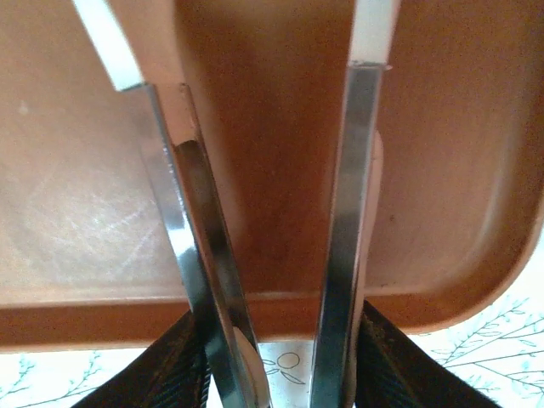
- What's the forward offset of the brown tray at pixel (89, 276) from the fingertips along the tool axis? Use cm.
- 1.0 centimeters
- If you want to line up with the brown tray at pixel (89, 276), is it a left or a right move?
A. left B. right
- A.
